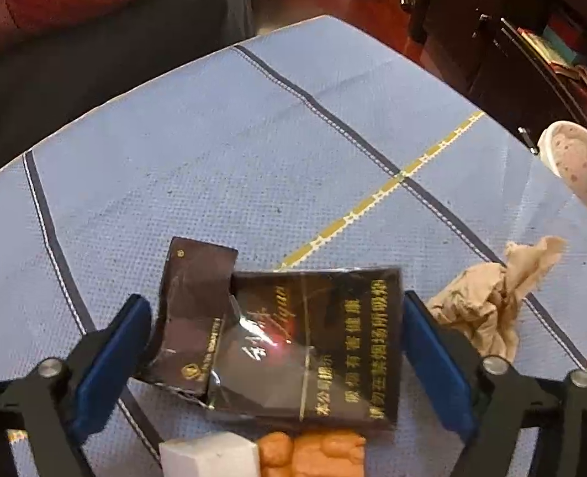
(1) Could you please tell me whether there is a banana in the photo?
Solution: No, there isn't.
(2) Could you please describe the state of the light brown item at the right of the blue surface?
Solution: It is crumpled and twisted.
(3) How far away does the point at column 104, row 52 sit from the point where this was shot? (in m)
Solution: 0.258
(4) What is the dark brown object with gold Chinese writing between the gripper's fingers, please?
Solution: It appears to be a cigarette pack.
